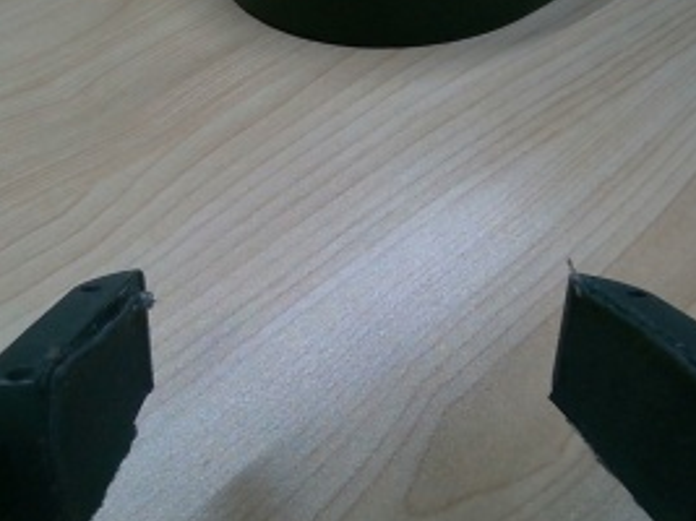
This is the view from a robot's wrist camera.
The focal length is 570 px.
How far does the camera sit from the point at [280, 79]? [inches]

around 7.8 in

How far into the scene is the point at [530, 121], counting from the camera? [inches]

around 7.1 in

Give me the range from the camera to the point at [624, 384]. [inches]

around 3.2 in

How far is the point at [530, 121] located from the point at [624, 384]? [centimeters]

around 11.9 cm

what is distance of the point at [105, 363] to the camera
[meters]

around 0.076 m

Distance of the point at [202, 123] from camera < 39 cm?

yes

